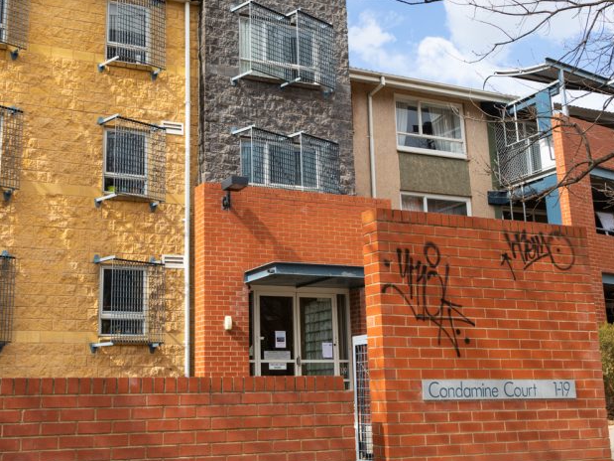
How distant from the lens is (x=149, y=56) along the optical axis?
55.5ft

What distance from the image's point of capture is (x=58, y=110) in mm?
15809

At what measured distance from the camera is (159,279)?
52.7 feet

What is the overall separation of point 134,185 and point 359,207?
180 inches

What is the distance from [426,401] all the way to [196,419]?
7.81 ft

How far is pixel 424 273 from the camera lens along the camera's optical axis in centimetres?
905

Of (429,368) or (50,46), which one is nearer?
(429,368)

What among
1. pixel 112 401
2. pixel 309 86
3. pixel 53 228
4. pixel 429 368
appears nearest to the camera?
pixel 112 401

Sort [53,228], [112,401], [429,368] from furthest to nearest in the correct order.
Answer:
[53,228] > [429,368] > [112,401]

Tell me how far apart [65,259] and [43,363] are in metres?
1.85

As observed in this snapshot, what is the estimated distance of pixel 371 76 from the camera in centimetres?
2040

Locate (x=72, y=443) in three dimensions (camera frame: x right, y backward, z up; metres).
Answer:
(-1.96, -7.24, -1.77)

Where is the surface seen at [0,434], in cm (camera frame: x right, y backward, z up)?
(-248, -698, -165)

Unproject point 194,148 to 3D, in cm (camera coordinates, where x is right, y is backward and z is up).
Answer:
(-223, -1699, 162)

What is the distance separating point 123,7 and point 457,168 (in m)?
9.63

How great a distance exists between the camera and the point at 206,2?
57.3 ft

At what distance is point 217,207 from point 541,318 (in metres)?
7.95

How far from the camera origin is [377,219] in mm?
8872

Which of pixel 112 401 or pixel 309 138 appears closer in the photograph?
pixel 112 401

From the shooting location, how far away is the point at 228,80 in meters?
17.4

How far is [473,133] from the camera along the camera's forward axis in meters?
23.4

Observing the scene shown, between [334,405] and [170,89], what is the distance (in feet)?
33.1

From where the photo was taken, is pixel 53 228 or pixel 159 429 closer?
pixel 159 429
